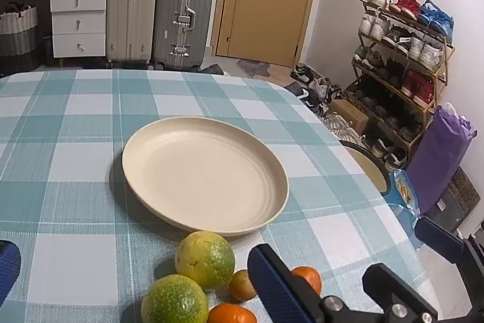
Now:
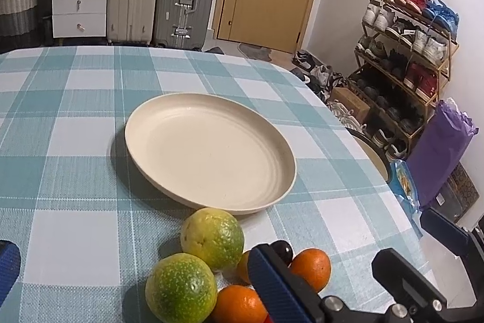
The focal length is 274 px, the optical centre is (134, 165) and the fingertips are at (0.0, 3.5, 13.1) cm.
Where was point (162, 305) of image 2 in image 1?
out of view
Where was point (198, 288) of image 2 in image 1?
[189, 307]
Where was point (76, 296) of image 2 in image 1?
[76, 314]
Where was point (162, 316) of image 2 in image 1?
out of view
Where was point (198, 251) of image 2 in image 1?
[190, 272]
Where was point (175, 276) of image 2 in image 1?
[167, 296]
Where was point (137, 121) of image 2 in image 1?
[134, 147]
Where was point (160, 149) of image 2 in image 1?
[156, 174]
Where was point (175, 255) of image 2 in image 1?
[168, 276]
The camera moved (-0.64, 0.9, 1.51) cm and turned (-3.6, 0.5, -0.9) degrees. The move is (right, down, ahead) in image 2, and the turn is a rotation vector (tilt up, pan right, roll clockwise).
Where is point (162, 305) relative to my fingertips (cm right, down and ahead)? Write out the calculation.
In image 1: out of view, so can't triangulate
Depth ≈ 17.3 cm
Right of the camera ≈ 2.0 cm
Down from the camera ≈ 9.8 cm
Offset = (right, down, depth) - fingertips = (2.0, 9.8, 17.3) - (0.0, 3.5, 13.1) = (2.0, 6.3, 4.2) cm
Between the fingers? no
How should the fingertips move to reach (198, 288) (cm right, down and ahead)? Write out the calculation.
In image 1: (189, 307)
Lens distortion: large, but it mostly cancels out here
Corrected for the turn = (189, 307) rotated by (3.6, -0.5, 0.9) degrees = (183, 286)
Disparity in x = 183 - 198 = -15 px
Pixels from centre = 183 - 134 = 49 px
Depth = (focal length · move right - pixels from centre · move ahead) / disparity = (274 · (-0.64) - 49 · 1.51) / (-15) = (-175.36 - 73.99) / (-15) = -249.35 / (-15) = 16.6 cm
Right of the camera ≈ 4.3 cm
Down from the camera ≈ 8.2 cm
Offset = (right, down, depth) - fingertips = (4.3, 8.2, 16.6) - (0.0, 3.5, 13.1) = (4.3, 4.7, 3.5) cm
Between the fingers? no
